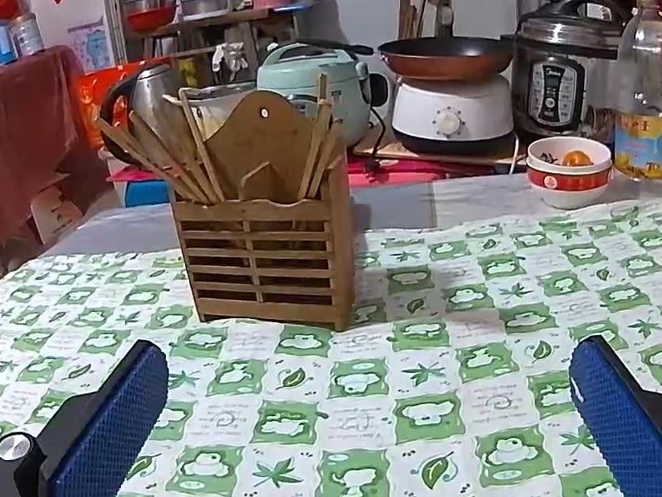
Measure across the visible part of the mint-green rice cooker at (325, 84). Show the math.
Real size ≈ 22.2 cm
Endpoints: (273, 51), (369, 112)
Apparent size = sqrt((369 - 273)^2 + (112 - 51)^2) = 114 px
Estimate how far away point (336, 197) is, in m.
0.39
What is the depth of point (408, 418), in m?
0.30
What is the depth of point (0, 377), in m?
0.33
